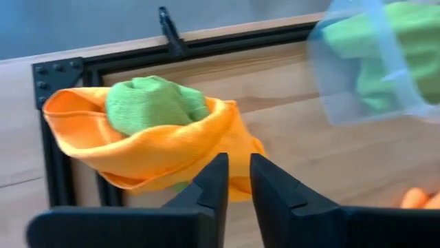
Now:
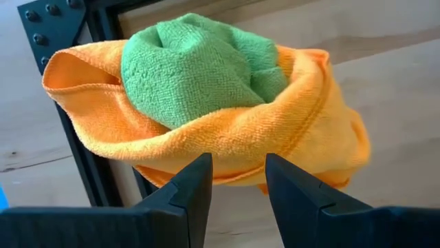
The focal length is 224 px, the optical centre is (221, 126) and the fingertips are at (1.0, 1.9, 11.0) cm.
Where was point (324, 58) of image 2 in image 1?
[233, 104]
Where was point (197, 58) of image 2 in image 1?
[157, 94]
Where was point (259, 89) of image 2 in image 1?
[192, 118]
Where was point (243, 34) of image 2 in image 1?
[185, 88]
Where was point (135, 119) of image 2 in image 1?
[108, 134]
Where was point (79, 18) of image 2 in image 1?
[77, 74]
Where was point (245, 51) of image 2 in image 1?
[186, 98]
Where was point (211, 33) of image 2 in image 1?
[166, 85]
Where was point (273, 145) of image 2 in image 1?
[199, 145]
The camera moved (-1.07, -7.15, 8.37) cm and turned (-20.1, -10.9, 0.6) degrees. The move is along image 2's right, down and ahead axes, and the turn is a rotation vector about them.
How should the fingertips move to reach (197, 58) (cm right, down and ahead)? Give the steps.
Same point in image 1: (157, 94)
Lens distortion: small
Without the rotation = (157, 94) rotated by (20.1, 10.9, -0.6) degrees = (196, 9)
Parallax in y = 9 − 58 = -49 px
Pixels from centre = 9 − 126 = -117 px
Depth = (focal length × move down − pixels from centre × move ahead) / parallax = (224 × (-7.15) − (-117) × 8.37) / (-49) = (-1601.6 − (-979.29)) / (-49) = -622.31 / (-49) = 12.7 cm
Right of the camera = (x − centre x) × depth / focal length = (197 − 221) × 12.7 / 224 = -1.4 cm
Down from the camera = (y − centre y) × depth / focal length = (58 − 126) × 12.7 / 224 = -3.9 cm
From the fingertips = (right, down, depth) − fingertips = (-1.4, -3.9, 12.7) − (1.0, 1.9, 11.0) = (-2.4, -5.8, 1.7) cm
Would closing now pinch that exact spot? no
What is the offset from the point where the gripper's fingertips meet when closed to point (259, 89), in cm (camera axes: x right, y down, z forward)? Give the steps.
Same point in image 1: (192, 118)
Lens distortion: small
Without the rotation = (192, 118) rotated by (20.1, 10.9, -0.6) degrees = (234, 35)
Parallax in y = 35 − 89 = -54 px
Pixels from centre = 35 − 126 = -91 px
Depth = (focal length × move down − pixels from centre × move ahead) / parallax = (224 × (-7.15) − (-91) × 8.37) / (-54) = (-1601.6 − (-761.67)) / (-54) = -839.93 / (-54) = 15.6 cm
Right of the camera = (x − centre x) × depth / focal length = (259 − 221) × 15.6 / 224 = 2.6 cm
Down from the camera = (y − centre y) × depth / focal length = (89 − 126) × 15.6 / 224 = -2.6 cm
From the fingertips = (right, down, depth) − fingertips = (2.6, -2.6, 15.6) − (1.0, 1.9, 11.0) = (1.6, -4.5, 4.6) cm
Would closing now pinch that exact spot? no
